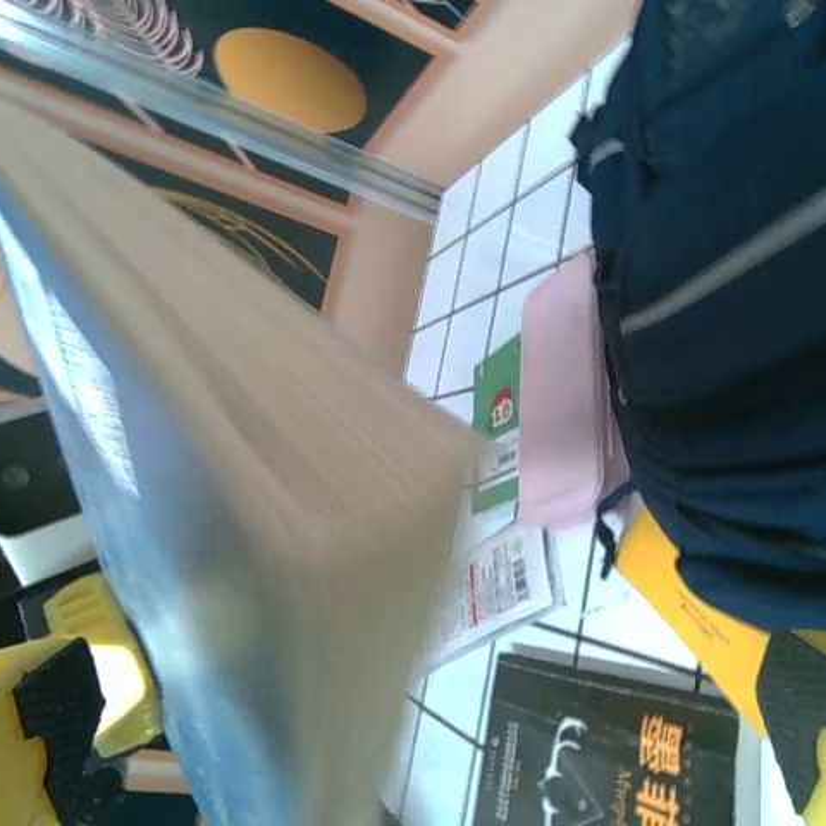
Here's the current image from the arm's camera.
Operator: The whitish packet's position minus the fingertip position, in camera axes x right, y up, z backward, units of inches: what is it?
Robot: 2.7, -3.7, -17.1
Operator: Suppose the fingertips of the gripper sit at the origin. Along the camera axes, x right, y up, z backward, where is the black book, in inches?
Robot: 4.2, -6.2, -11.4
